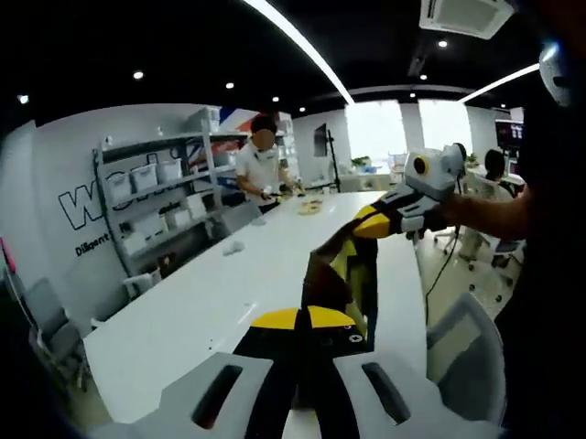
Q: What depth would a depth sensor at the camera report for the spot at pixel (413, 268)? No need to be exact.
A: 0.7 meters
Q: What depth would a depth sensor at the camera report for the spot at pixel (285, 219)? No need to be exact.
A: 1.5 meters
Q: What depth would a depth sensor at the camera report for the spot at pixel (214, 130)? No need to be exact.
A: 2.5 meters
